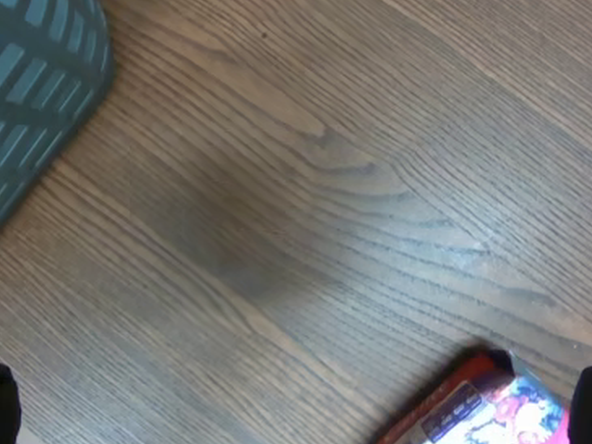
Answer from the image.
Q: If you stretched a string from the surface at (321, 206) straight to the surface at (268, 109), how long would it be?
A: 7.3 cm
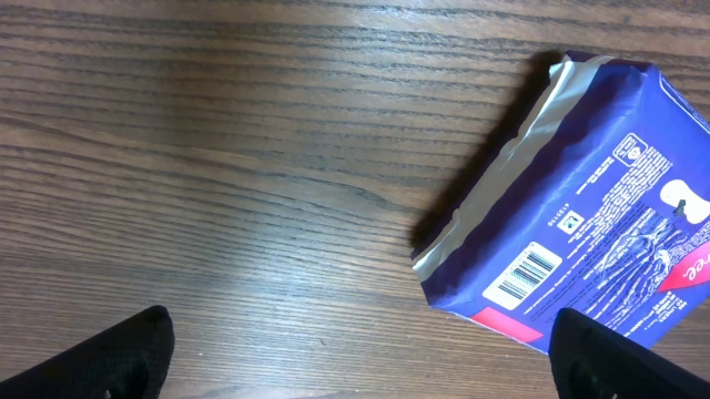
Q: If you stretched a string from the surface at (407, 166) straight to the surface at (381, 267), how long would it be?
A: 6.4 cm
